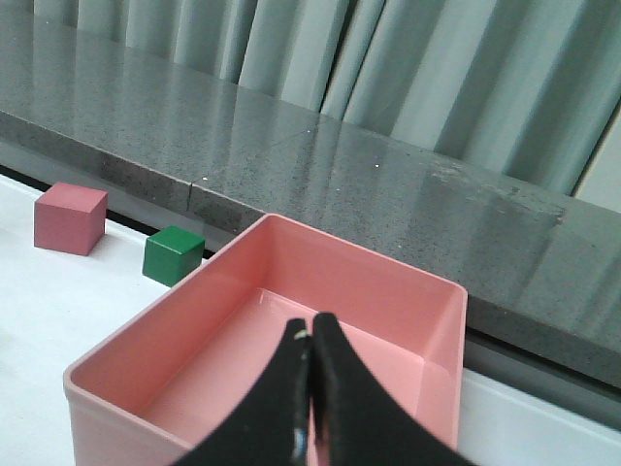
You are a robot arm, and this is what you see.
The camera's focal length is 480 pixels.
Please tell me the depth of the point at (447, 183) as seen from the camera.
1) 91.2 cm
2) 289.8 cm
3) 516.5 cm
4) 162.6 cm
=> 1
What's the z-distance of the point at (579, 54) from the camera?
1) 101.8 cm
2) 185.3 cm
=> 1
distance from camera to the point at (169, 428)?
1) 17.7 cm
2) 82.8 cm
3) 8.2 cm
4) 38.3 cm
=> 4
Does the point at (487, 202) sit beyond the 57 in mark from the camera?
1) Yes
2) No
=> 2
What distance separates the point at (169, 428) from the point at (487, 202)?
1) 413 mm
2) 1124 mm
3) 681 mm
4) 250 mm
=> 3
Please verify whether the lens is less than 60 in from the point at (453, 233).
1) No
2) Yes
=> 2
